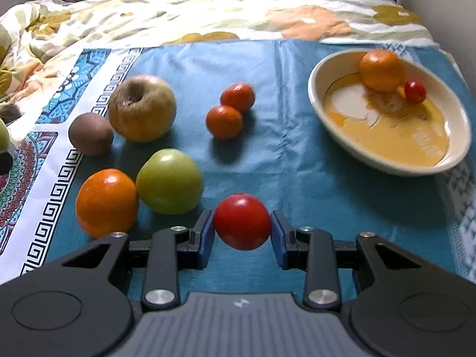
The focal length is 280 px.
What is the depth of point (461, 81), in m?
0.33
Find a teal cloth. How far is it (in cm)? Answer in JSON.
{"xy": [311, 164], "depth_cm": 26.0}
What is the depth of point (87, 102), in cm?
35.3
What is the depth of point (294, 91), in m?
0.33
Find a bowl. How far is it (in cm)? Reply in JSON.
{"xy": [460, 142], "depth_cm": 23.4}
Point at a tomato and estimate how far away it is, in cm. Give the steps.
Location: (242, 221)
Endpoints: (220, 237), (265, 207)
Apparent size = √((265 - 220)² + (237 - 207)²) = 54 px
True size ≈ 2.7 cm
Depth = focal length × true size / apparent size = 280 × 2.7 / 54 = 14.0 cm
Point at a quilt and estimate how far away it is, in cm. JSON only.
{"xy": [199, 15], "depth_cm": 92.8}
